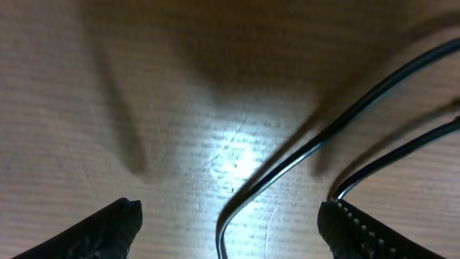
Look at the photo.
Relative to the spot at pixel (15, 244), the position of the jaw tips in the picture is higher.
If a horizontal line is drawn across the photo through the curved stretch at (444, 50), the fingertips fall below it.
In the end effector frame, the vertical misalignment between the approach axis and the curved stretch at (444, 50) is 2.4in up.
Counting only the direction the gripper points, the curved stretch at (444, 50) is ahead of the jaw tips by 0.5in.
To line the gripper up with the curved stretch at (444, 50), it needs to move 2.9in to the right.
